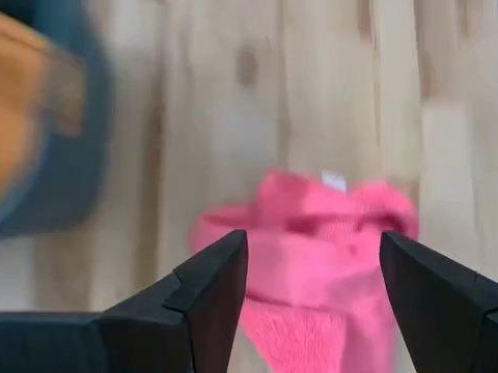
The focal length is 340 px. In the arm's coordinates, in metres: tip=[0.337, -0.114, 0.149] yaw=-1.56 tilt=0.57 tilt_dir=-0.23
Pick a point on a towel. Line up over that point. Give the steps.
Towel: pixel (301, 284)
Spot straight below the gripper: (278, 253)
Offset right in the picture ≈ 0.015 m
Offset up in the picture ≈ -0.019 m
Picture right, in the arm's axes = (cos(yaw), sin(yaw)) = (cos(-1.56), sin(-1.56)) = (0.011, -1.000)
Picture up, in the arm's axes = (-sin(yaw), cos(yaw)) = (1.000, 0.011)
Move = offset right × picture right + offset up × picture up = 0.015 × (0.011, -1.000) + (-0.019) × (1.000, 0.011) = (-0.019, -0.015) m
New position = tip + move = (0.337, -0.114) + (-0.019, -0.015) = (0.318, -0.129) m
Distance to move = √((-0.019)² + (-0.015)²) = 0.024 m
Lined up before moving (within 0.02 m)? 0.024 ≥ 0.02, so no
